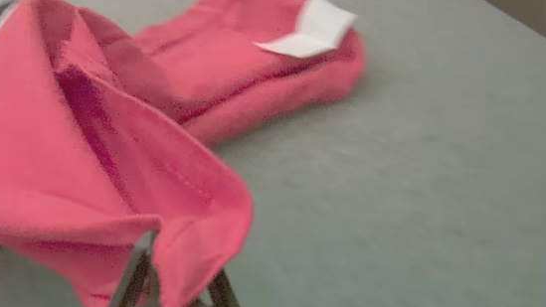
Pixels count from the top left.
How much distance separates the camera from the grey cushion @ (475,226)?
213 mm.

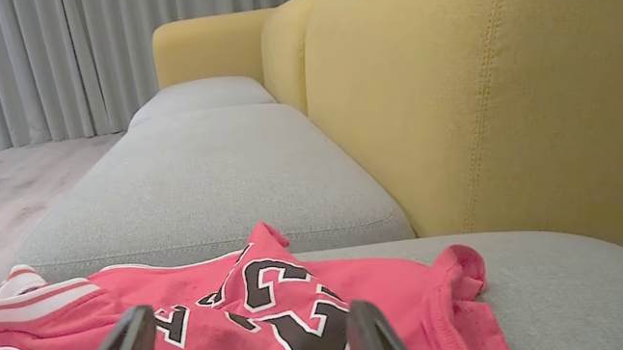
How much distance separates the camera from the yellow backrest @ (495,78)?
566 mm.

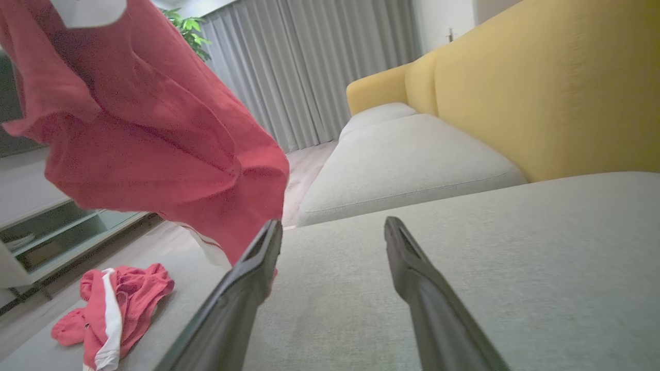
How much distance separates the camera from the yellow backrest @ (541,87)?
482 mm.

